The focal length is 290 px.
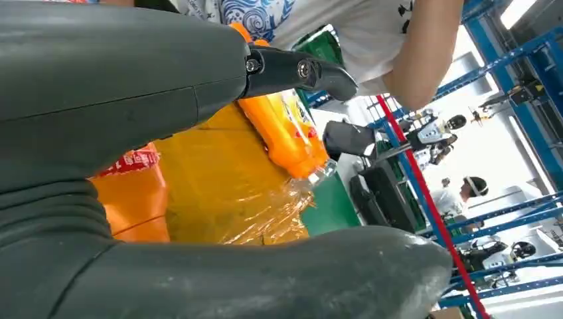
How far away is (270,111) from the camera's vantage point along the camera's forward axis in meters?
0.402

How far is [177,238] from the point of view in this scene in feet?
0.820

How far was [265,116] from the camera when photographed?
1.317 feet

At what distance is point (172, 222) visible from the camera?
251 mm

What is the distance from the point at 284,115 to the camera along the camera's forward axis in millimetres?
409

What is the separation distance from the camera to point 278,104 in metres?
0.409
